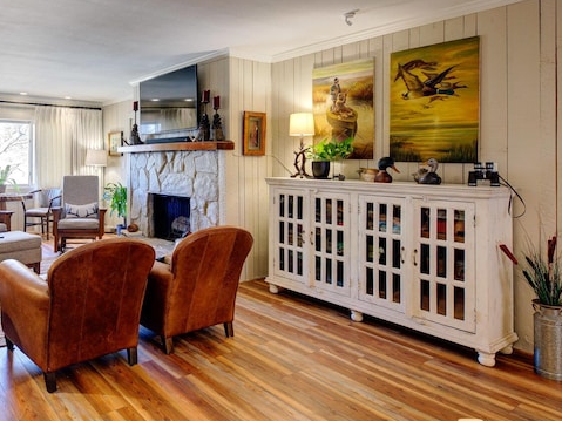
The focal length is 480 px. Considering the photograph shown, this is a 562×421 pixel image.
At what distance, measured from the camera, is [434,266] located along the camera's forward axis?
3.28 metres

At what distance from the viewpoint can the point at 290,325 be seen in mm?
3752

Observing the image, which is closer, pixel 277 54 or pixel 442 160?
pixel 442 160

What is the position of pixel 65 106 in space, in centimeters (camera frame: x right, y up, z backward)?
(-377, 182, -826)

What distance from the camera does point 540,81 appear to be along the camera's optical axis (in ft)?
10.2

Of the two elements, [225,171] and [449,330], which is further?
[225,171]

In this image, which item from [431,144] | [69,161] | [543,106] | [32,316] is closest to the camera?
[32,316]

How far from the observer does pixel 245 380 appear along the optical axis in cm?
278

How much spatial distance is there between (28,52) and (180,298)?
3395 millimetres

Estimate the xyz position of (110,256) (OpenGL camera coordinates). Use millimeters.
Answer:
(-933, -251, -2585)

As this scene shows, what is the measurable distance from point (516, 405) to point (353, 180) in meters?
2.35

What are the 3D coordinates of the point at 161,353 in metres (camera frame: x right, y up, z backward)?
(-0.80, -0.96, -3.15)

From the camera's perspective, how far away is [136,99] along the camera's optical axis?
6453 millimetres

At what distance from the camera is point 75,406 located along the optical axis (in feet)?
8.02

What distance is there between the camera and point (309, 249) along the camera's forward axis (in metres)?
4.22

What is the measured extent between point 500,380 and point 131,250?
2.29 m

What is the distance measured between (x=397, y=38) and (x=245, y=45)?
147cm

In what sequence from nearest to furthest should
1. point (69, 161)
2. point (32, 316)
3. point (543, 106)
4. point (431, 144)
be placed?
1. point (32, 316)
2. point (543, 106)
3. point (431, 144)
4. point (69, 161)

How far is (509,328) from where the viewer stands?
3.19 meters

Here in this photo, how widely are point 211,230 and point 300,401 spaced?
3.84ft

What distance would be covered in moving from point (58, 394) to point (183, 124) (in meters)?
3.37

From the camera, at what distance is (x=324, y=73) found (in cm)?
455

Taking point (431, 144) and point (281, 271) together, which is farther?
point (281, 271)
